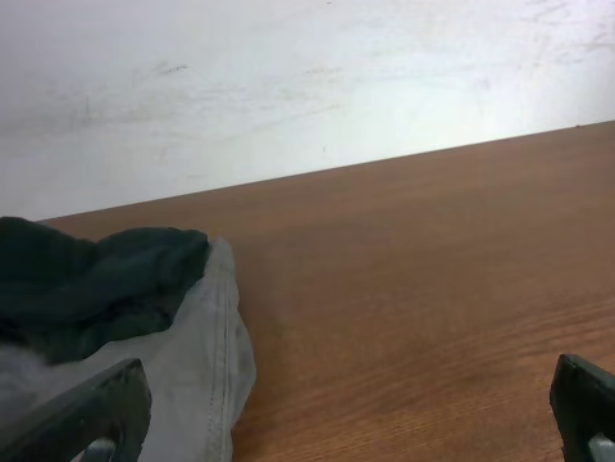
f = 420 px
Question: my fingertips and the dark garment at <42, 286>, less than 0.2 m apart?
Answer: no

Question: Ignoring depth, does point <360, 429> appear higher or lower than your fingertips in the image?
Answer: lower

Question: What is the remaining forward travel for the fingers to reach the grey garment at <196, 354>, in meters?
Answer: 0.132 m

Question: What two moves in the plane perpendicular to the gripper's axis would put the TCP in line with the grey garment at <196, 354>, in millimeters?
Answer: left: 99 mm, down: 114 mm

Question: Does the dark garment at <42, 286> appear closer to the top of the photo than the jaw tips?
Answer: yes

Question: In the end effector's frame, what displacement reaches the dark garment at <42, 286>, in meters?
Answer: left: 0.206 m, down: 0.081 m, forward: 0.158 m

